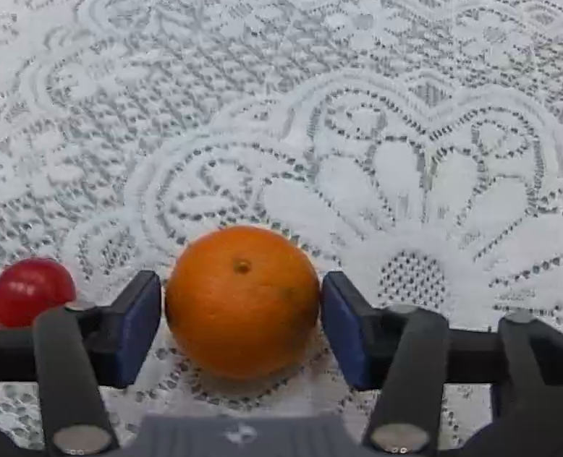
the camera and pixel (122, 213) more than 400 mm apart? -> No
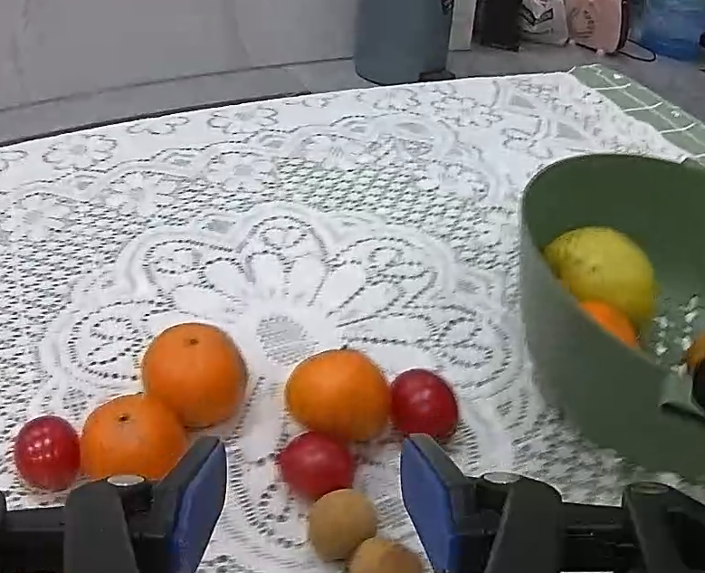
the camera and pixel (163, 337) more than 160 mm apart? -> Yes
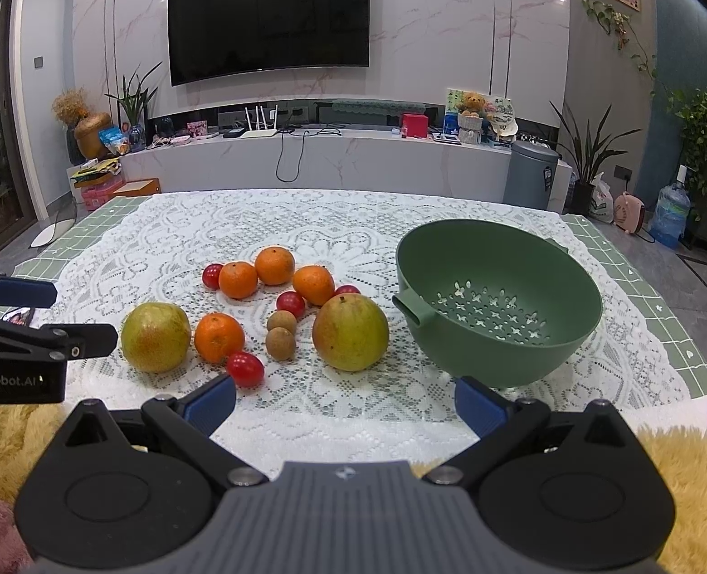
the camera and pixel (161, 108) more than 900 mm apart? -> Yes
